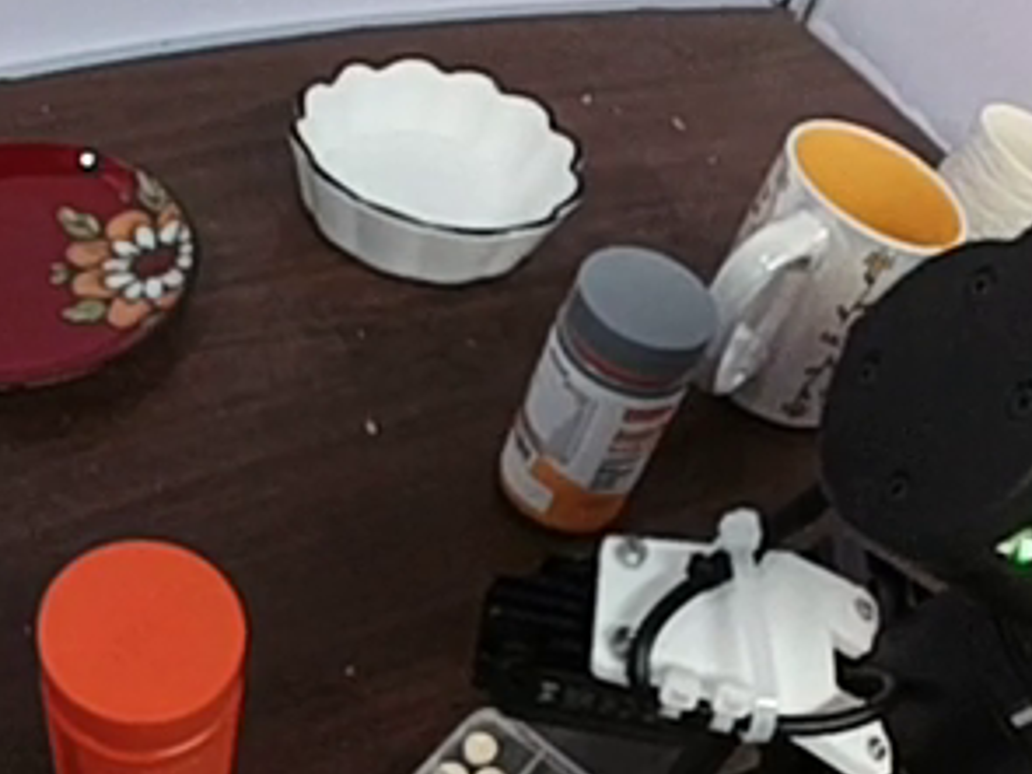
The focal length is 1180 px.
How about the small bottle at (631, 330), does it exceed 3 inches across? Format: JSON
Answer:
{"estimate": false}
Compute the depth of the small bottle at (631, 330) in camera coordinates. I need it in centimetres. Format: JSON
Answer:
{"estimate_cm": 38.5}
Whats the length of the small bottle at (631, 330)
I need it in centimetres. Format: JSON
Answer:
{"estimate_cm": 11.3}
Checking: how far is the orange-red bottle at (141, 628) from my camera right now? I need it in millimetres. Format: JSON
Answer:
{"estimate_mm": 274}
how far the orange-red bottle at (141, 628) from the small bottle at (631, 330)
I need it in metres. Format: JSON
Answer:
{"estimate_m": 0.193}
